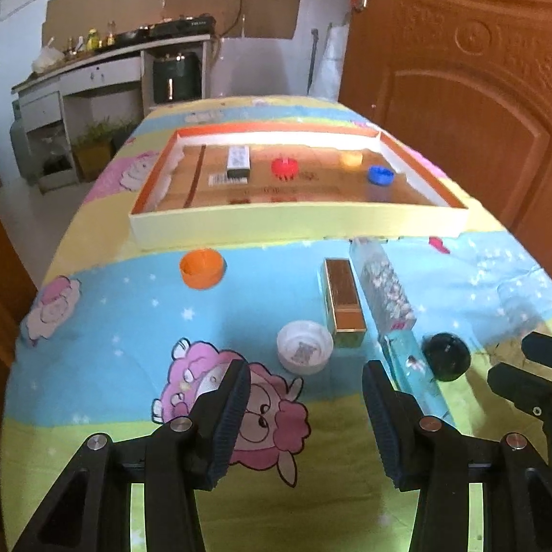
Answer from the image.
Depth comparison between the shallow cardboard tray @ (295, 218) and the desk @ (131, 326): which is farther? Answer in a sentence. Between the shallow cardboard tray @ (295, 218) and the desk @ (131, 326), the greater distance from the camera belongs to the shallow cardboard tray.
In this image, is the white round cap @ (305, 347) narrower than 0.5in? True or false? False.
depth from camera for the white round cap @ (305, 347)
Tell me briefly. The depth of the white round cap @ (305, 347) is 6.3in.
